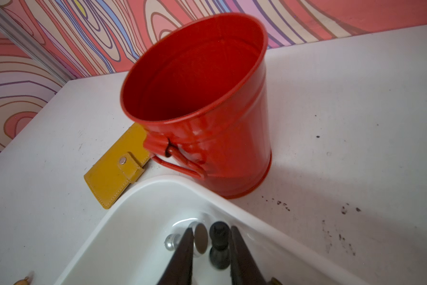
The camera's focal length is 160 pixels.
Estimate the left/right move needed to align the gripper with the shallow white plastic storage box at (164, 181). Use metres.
0.037 metres left
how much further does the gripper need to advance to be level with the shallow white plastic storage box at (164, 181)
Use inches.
roughly 1.4 inches
